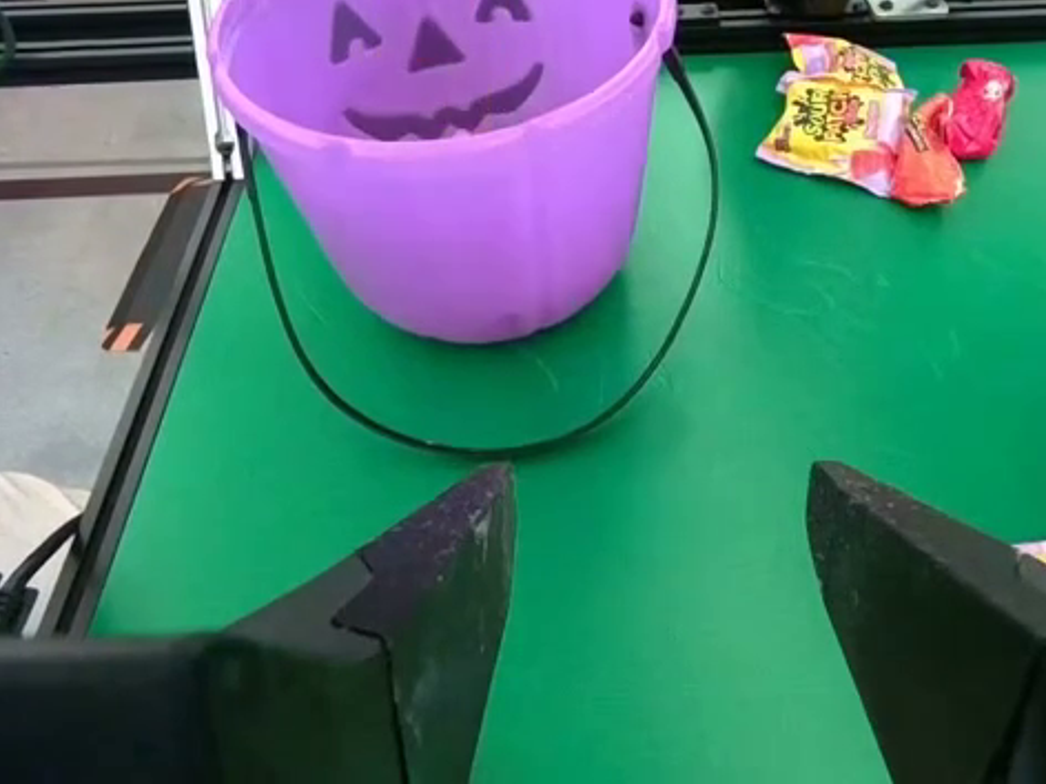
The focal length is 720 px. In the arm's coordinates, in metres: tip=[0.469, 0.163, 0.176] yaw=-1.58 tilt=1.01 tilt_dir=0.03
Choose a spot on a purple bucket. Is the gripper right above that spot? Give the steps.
Purple bucket: pixel (444, 105)
Going straight down, the gripper lands at: (652, 739)
Error right in the image: about -0.098 m
Error up in the image: about 0.300 m
Image right, in the arm's axes = (cos(yaw), sin(yaw)) = (cos(-1.58), sin(-1.58)) = (-0.009, -1.000)
Image up, in the arm's axes = (-sin(yaw), cos(yaw)) = (1.000, -0.009)
Move = error right * image right + error up * image up = -0.098 * (-0.009, -1.000) + 0.300 * (1.000, -0.009) = (0.301, 0.095) m
Target = tip + move = (0.469, 0.163) + (0.301, 0.095) = (0.770, 0.258) m
Length of the move = sqrt(0.301^2 + 0.095^2) = 0.316 m
Lined up (within 0.02 m)? 0.316 >= 0.02, so no
